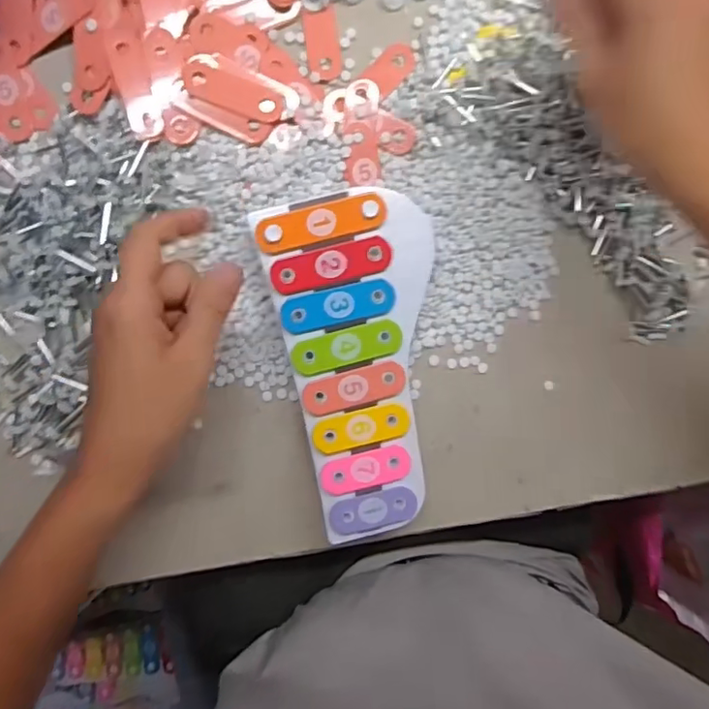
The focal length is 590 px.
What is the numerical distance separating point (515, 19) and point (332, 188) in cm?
17.9

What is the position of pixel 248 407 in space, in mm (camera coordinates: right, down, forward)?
(-76, 38, 421)

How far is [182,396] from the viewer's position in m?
0.306

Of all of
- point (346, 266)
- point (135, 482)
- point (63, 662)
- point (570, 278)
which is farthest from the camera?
point (63, 662)

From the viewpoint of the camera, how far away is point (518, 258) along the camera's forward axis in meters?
0.420

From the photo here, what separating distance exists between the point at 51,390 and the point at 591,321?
38.6 centimetres

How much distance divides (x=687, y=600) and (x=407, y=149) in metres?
0.758

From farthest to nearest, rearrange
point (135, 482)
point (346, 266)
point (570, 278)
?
point (570, 278), point (346, 266), point (135, 482)

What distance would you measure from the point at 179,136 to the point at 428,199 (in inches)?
6.94

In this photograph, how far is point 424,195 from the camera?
1.360 feet

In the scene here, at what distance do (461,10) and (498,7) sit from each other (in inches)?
1.08

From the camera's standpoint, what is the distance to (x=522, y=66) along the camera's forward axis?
40.2cm

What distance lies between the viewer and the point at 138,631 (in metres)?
0.869

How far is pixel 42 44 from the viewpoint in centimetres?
40.5

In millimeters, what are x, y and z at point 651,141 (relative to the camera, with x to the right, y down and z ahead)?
(150, -107, 296)

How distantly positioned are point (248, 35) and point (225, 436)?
279 mm

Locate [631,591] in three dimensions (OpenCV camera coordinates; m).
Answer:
(0.266, 0.227, 0.562)

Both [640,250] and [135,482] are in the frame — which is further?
[640,250]

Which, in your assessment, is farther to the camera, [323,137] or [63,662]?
[63,662]

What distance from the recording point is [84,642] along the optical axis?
869mm

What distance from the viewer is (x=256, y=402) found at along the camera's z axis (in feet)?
1.381

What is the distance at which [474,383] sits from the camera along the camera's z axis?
1.394 ft
